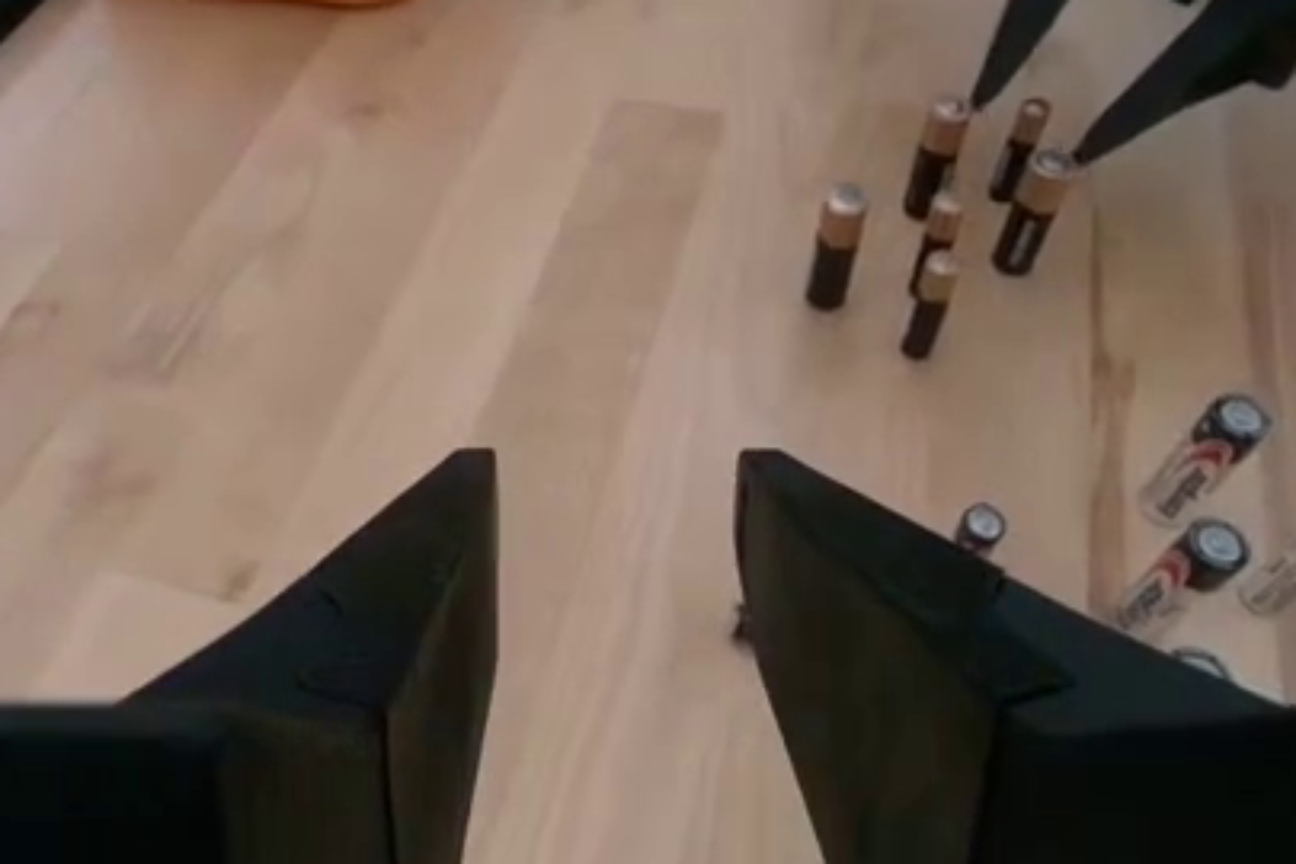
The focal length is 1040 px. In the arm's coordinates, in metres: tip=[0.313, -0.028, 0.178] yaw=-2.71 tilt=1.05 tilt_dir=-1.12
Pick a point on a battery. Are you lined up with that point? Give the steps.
Battery: at (1236, 424)
Spot straight below the gripper: below the image
Error right in the image ≈ 0.165 m
Error up in the image ≈ 0.095 m
Image right, in the arm's axes = (cos(yaw), sin(yaw)) = (cos(-2.71), sin(-2.71)) = (-0.908, -0.418)
Image up, in the arm's axes = (-sin(yaw), cos(yaw)) = (0.418, -0.908)
Move = error right · image right + error up · image up = 0.165 · (-0.908, -0.418) + 0.095 · (0.418, -0.908) = (-0.110, -0.155) m
Target = tip + move = (0.313, -0.028) + (-0.110, -0.155) = (0.203, -0.183) m
Distance to move = √((-0.110)² + (-0.155)²) = 0.190 m
Lined up (within 0.02 m)? 0.190 ≥ 0.02, so no
